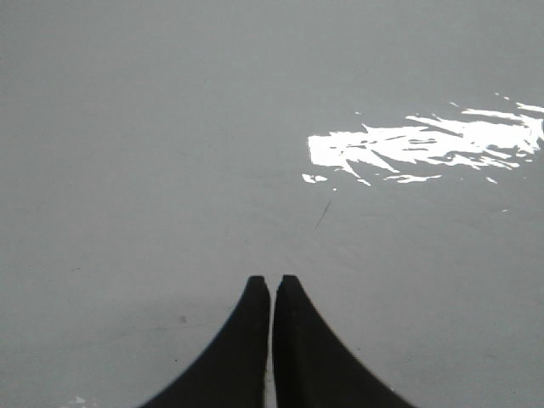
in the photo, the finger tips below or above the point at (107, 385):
above
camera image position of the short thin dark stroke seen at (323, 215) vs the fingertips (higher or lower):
higher
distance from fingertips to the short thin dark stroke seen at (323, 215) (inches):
4.1
